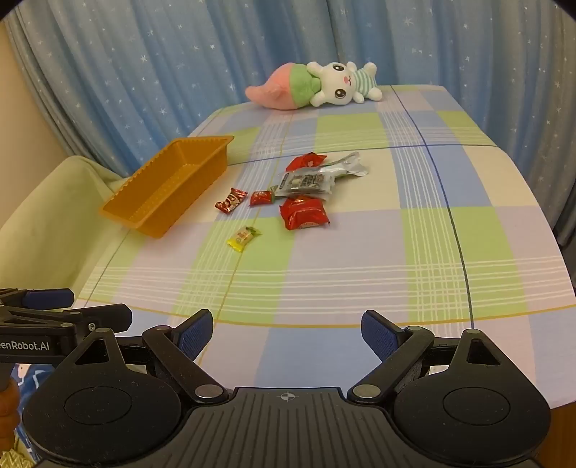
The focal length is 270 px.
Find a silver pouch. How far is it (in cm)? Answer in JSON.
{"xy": [313, 178], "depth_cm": 39.4}
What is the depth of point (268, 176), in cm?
49.2
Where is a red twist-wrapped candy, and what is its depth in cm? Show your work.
Location: (230, 200)
Edge pixels: (220, 211), (242, 190)
Size in pixels = sqrt((242 - 220)^2 + (211 - 190)^2) = 30 px
Real size ≈ 5.4 cm
Distance from the camera = focal length * real size / size in pixels = 270 * 5.4 / 30 = 48.6 cm
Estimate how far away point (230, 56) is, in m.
0.765
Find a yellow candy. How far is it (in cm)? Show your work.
Location: (243, 237)
Edge pixels: (232, 248), (253, 227)
Size in pixels = sqrt((253 - 232)^2 + (248 - 227)^2) = 30 px
Real size ≈ 4.3 cm
Distance from the camera = focal length * real size / size in pixels = 270 * 4.3 / 30 = 38.7 cm
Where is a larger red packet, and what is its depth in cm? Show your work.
Location: (304, 213)
Edge pixels: (281, 215), (324, 208)
Size in pixels = sqrt((324 - 281)^2 + (215 - 208)^2) = 44 px
Real size ≈ 6.0 cm
Distance from the camera = focal length * real size / size in pixels = 270 * 6.0 / 44 = 36.8 cm
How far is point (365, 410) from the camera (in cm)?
5.0
